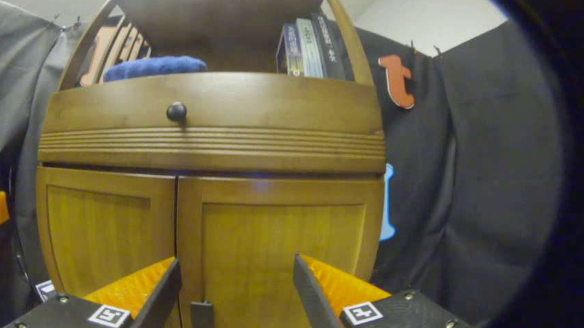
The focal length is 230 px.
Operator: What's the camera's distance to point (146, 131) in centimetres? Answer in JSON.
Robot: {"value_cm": 20.3}
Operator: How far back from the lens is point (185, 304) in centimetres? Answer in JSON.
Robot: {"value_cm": 19.5}
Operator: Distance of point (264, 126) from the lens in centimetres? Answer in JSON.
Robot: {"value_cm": 23.6}
